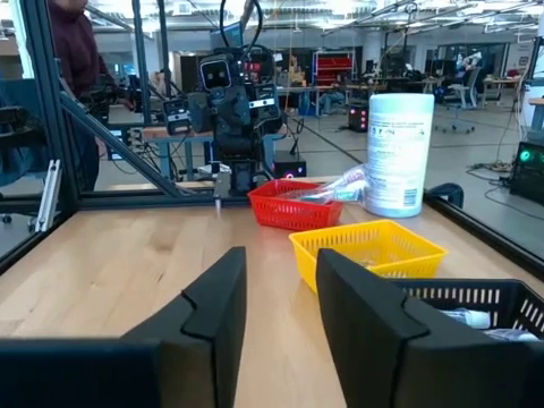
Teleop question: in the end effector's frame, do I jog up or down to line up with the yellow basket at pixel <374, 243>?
Down.
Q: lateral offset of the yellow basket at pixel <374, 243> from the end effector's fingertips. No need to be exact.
Right 16 cm.
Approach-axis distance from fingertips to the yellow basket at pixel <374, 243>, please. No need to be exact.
36 cm.
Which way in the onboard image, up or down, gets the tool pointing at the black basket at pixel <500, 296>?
Down.
